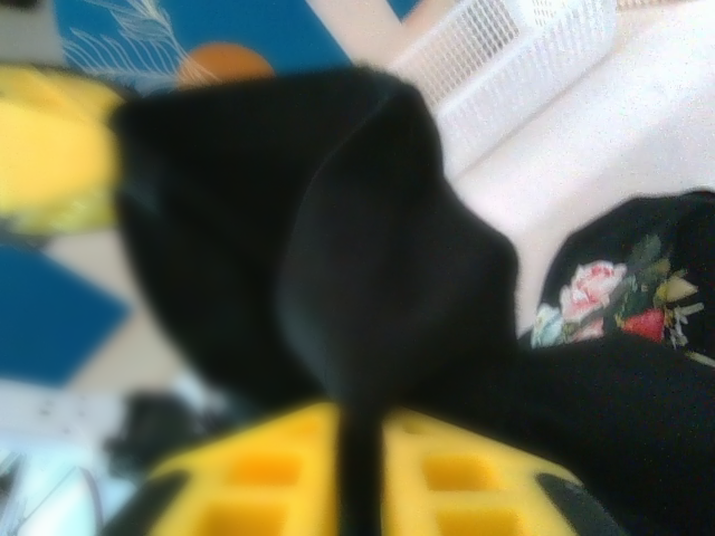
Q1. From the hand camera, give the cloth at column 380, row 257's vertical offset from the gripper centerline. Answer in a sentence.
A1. Go 1.4 inches up.

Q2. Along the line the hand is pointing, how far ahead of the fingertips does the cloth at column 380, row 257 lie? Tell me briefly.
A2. 0.3 inches along the approach axis.

